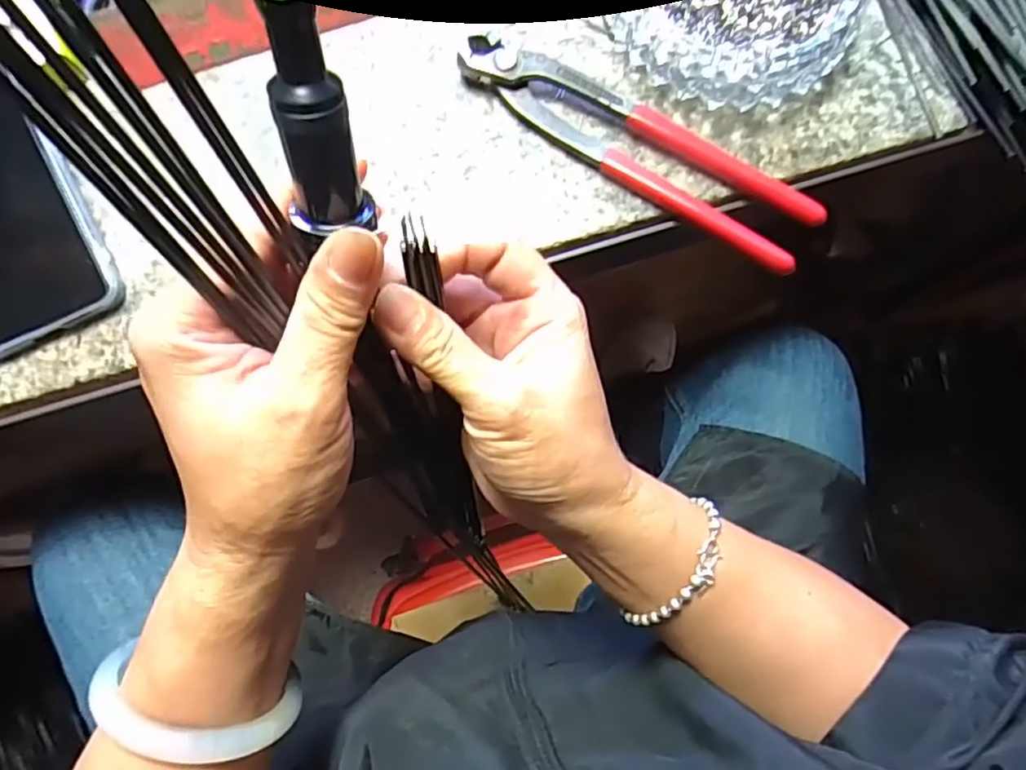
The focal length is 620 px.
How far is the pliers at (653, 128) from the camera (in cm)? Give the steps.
Edge pixels: (458, 65), (795, 260)
Physical size across the line of sight: about 19.9 cm
Size in pixels = sqrt((795 - 458)^2 + (260 - 65)^2) = 389 px
Depth = focal length * physical size / size in pixels = 620 * 19.9 / 389 = 31.7 cm
